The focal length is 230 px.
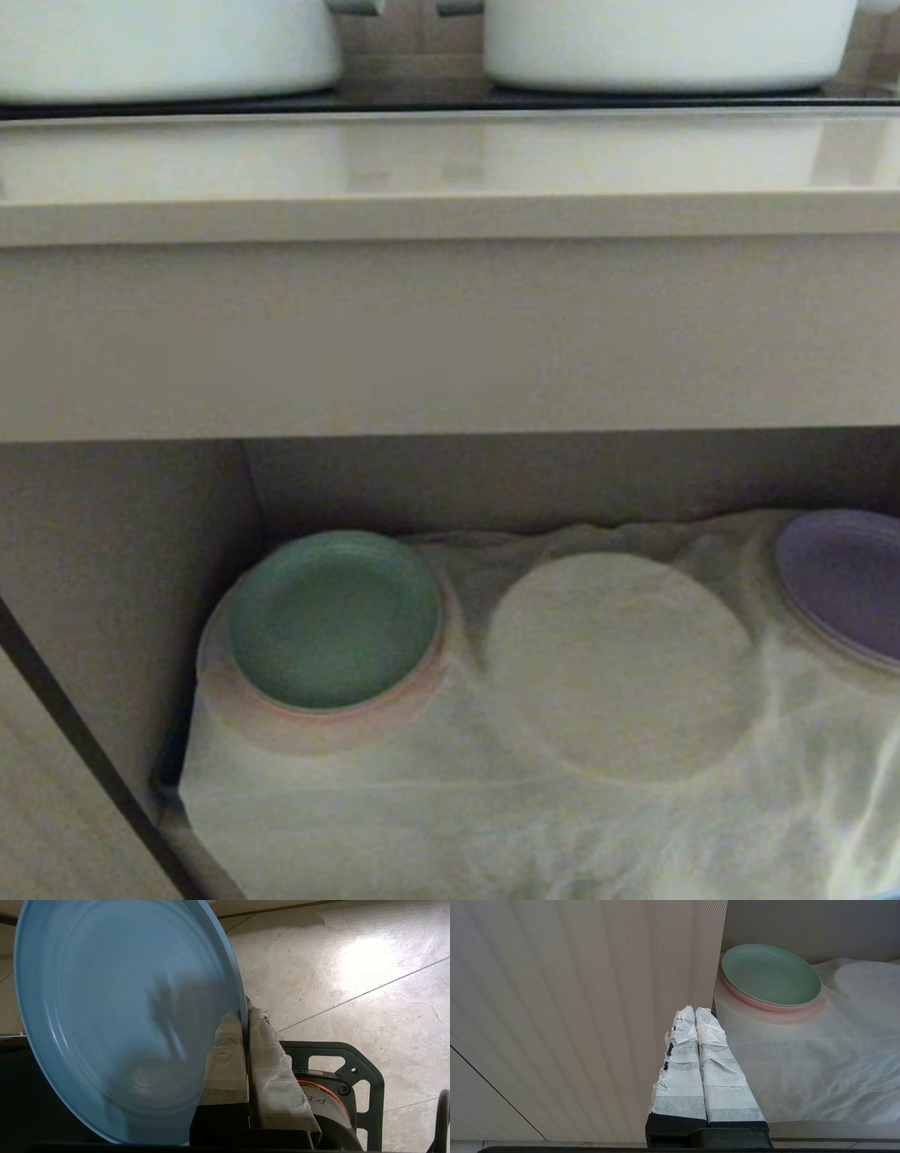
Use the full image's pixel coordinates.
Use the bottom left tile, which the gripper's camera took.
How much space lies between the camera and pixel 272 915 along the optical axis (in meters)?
0.680

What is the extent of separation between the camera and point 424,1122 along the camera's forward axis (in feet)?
2.152

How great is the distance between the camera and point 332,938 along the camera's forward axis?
0.640 metres

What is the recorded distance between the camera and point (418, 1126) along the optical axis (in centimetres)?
66.4

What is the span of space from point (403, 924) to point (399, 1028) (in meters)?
0.278

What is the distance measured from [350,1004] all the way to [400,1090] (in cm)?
29.5

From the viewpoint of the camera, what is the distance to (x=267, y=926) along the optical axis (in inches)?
27.21

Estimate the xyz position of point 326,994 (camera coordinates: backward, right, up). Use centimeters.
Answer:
(-67.4, 30.1, 9.8)

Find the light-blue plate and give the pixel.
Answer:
(116, 1016)

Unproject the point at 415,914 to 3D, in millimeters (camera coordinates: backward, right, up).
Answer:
(-566, 479, 287)

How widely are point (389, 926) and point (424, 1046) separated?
344 millimetres

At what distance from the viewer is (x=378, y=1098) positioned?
20.9 centimetres

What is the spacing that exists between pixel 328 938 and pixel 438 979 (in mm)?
298

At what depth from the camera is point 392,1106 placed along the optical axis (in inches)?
26.58

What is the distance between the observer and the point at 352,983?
646 mm
